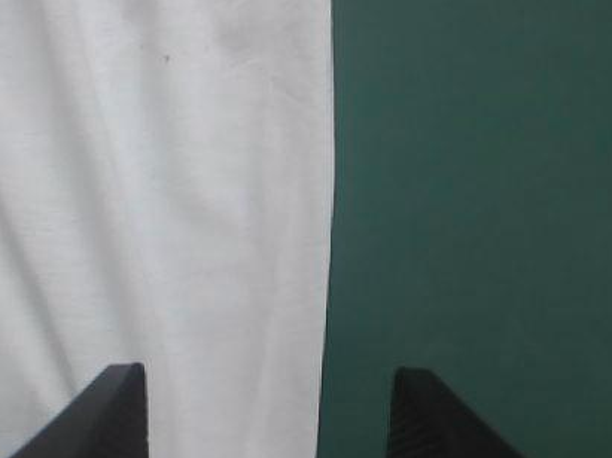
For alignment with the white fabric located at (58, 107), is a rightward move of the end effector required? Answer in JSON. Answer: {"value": false}
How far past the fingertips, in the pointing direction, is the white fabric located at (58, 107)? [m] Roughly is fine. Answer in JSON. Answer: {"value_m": 0.20}
